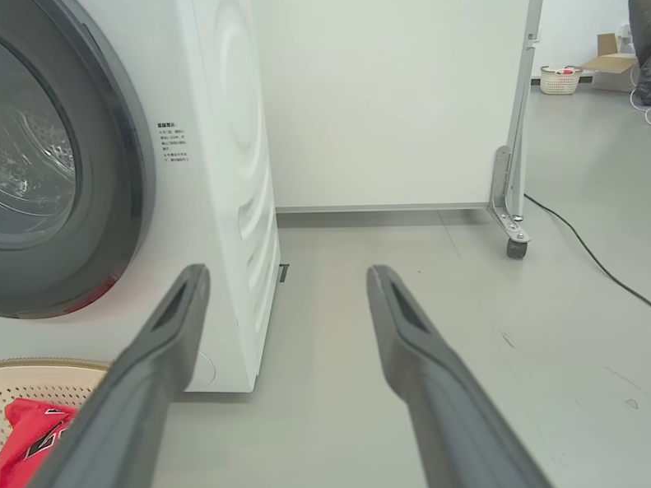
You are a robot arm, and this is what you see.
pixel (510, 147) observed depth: 1.113 m.
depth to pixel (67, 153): 0.462 m.
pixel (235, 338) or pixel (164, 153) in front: Pixel (164, 153).
